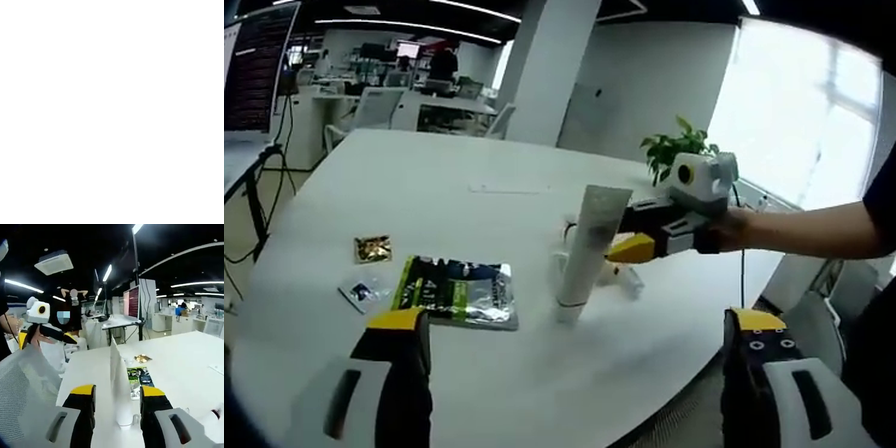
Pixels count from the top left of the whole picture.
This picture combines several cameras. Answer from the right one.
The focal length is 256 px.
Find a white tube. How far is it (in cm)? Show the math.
Location: (584, 248)
Edges: (572, 246), (606, 259)
Size in the image = √((606 − 572)² + (259 − 246)²) = 36 px
True size ≈ 4.1 cm
Depth = focal length × true size ÷ size in the image = 256 × 4.1 ÷ 36 = 29.2 cm
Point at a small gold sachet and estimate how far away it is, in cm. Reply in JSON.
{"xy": [373, 249], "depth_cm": 28.7}
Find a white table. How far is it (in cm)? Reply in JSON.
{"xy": [429, 198], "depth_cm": 48.7}
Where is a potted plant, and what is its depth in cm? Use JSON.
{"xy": [679, 142], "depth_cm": 104.9}
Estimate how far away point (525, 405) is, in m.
0.183
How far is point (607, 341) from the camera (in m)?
0.295
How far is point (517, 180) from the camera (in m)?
0.745
